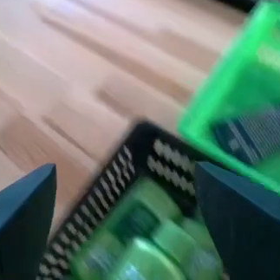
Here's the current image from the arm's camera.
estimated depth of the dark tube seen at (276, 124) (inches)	8.5
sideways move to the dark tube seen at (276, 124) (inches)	right by 4.9
